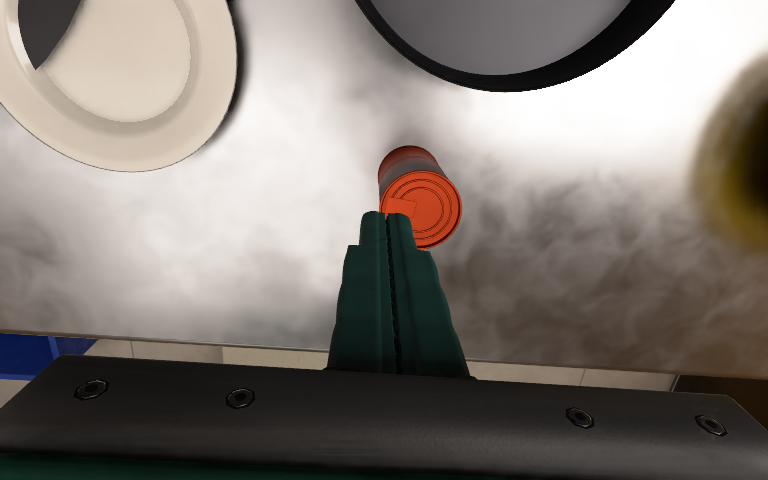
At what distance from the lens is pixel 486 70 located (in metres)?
0.402

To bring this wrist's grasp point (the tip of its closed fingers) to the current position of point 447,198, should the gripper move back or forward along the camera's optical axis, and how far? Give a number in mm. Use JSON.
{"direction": "forward", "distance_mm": 126}

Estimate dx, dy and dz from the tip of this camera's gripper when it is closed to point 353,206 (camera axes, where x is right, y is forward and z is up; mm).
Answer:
(-34, 248, 34)

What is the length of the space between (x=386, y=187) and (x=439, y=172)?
45mm

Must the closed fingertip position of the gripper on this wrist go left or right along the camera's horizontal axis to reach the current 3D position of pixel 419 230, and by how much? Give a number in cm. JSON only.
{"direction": "right", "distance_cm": 3.0}

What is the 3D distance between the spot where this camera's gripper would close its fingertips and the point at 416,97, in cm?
25.1

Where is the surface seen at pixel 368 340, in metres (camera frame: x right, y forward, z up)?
(-0.004, 0.104, -0.025)

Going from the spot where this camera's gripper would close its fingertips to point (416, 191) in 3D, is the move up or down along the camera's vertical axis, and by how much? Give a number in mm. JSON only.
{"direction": "up", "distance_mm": 36}

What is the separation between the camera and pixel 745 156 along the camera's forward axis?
445mm

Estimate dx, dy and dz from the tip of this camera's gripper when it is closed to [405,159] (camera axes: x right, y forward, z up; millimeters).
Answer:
(19, 163, 70)

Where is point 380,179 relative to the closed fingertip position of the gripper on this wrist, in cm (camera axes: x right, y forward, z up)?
(-0.3, 18.4, 5.5)

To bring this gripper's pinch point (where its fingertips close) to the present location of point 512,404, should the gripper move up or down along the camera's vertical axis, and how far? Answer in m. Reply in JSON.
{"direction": "down", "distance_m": 0.032}

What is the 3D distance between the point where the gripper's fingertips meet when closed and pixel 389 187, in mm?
123

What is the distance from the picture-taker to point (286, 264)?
48.1cm

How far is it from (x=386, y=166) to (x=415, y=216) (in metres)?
0.079

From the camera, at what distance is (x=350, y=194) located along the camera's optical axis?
45.1cm

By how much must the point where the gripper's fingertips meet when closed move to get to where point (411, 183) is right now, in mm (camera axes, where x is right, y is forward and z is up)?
(22, 120, 42)

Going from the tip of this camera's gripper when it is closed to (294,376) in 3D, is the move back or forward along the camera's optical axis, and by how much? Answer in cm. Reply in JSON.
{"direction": "back", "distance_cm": 13.3}

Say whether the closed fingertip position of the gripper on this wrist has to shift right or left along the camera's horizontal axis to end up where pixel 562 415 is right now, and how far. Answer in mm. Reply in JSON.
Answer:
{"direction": "right", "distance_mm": 31}

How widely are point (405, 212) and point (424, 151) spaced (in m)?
0.110
